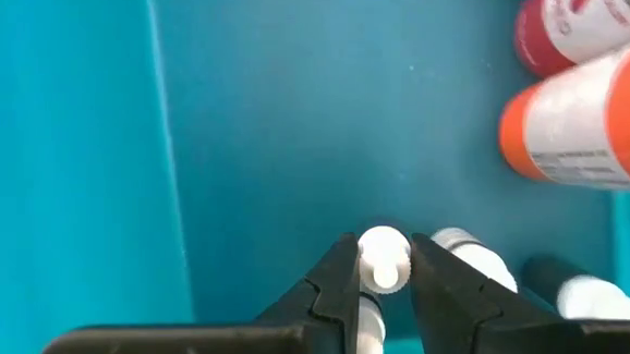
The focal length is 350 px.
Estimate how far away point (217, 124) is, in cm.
13.1
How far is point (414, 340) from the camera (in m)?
0.137
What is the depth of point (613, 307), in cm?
9.3
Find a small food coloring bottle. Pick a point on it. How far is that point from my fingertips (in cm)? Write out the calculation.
Where the fingertips would meet: pixel (383, 247), depth ≈ 10.9 cm
Small food coloring bottle: pixel (382, 261), depth ≈ 9.1 cm
Forward = object depth - fingertip depth = 9.1 - 10.9 = -1.8 cm
Right of the fingertips ≈ -0.2 cm
Down from the fingertips ≈ 0.1 cm
Straight-line distance = sqrt(forward^2 + right^2 + down^2) = sqrt((-1.8)^2 + (-0.2)^2 + 0.1^2) = 1.8 cm
